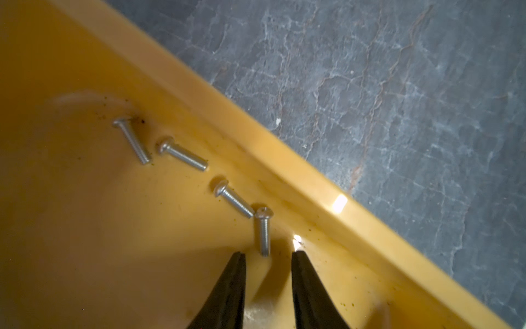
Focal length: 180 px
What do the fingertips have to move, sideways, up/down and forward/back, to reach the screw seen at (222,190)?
Approximately 2.2 cm left, 3.3 cm up and 1.6 cm forward.

